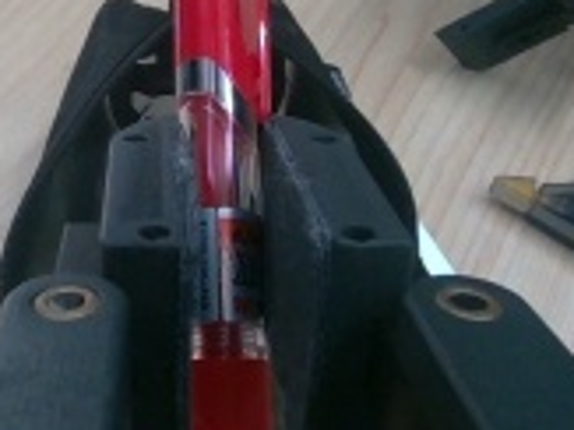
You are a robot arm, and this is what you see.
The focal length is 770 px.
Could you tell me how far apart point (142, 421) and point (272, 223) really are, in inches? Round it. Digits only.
1
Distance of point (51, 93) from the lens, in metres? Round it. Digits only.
0.28
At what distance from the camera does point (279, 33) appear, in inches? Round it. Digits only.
9
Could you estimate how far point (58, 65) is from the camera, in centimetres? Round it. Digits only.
29
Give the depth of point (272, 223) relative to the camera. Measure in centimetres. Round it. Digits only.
10
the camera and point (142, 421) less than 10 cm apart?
Yes
